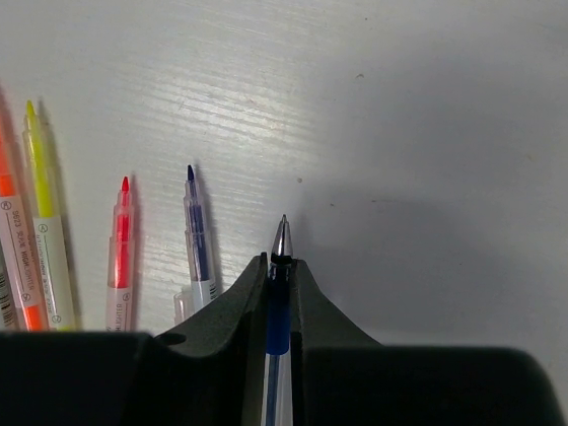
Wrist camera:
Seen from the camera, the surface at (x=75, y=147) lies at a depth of 6.4 inches.
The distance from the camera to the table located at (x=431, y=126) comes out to 5.7 inches.
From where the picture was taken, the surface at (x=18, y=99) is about 6.3 inches away.
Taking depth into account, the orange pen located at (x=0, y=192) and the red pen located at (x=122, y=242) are 2.2 inches apart.
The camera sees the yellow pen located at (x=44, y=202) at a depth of 6.5 inches.
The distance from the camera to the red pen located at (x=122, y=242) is 6.5 inches.
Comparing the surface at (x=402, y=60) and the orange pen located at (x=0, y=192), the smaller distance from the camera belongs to the surface at (x=402, y=60).
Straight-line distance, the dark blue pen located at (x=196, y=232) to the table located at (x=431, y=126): 3.9 inches.
